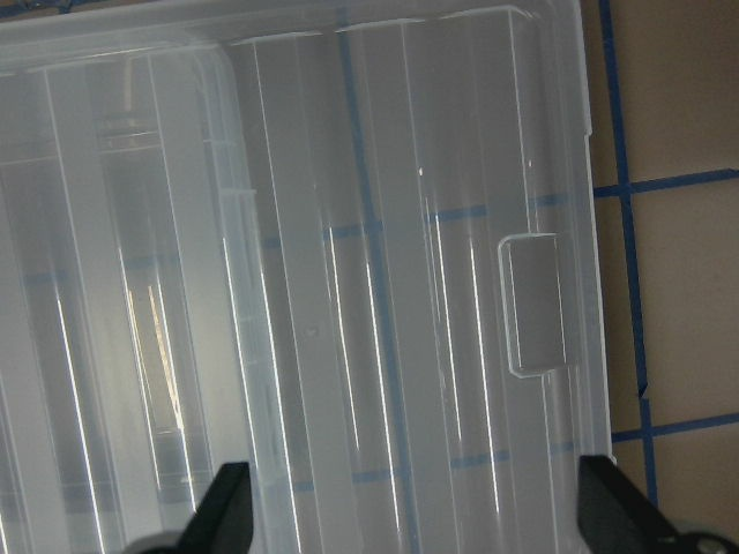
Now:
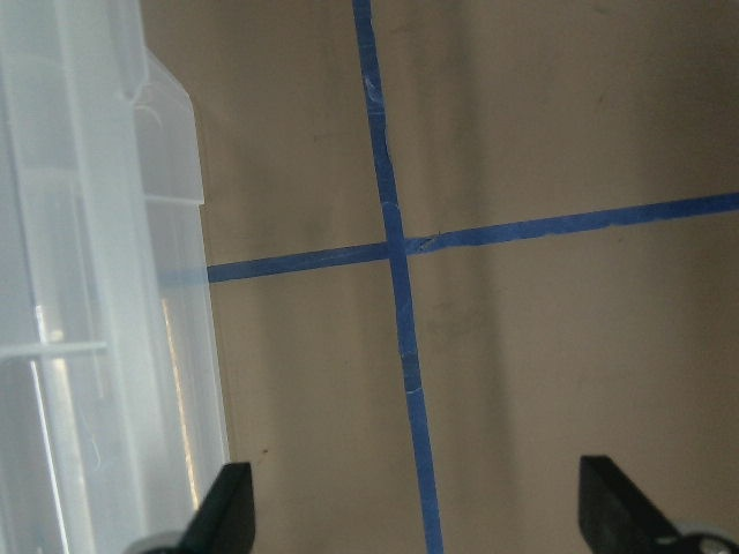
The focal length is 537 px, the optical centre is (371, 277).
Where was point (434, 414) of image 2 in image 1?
[398, 331]
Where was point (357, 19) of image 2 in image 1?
[346, 85]
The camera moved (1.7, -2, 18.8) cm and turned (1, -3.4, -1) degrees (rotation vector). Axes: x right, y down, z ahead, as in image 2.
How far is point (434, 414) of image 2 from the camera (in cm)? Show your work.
Same point in image 1: (398, 331)
Lens distortion: small
Corrected for the turn = (398, 331) rotated by (-1, 3.4, 1) degrees = (429, 342)
Disparity in y = 342 - 414 = -72 px
Pixels from centre = 342 - 277 = 65 px
Depth = (focal length × move down - pixels from centre × move ahead) / disparity = (537 × (-2) - 65 × 18.8) / (-72) = (-1074 - 1222) / (-72) = -2296 / (-72) = 31.9 cm
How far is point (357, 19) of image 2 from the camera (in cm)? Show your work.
Same point in image 1: (346, 85)
Lens distortion: small
Corrected for the turn = (346, 85) rotated by (-1, 3.4, 1) degrees = (381, 96)
Disparity in y = 96 - 19 = 77 px
Pixels from centre = 96 - 277 = -181 px
Depth = (focal length × move down - pixels from centre × move ahead) / disparity = (537 × (-2) - (-181) × 18.8) / 77 = (-1074 - (-3402.8)) / 77 = 2328.8 / 77 = 30.2 cm
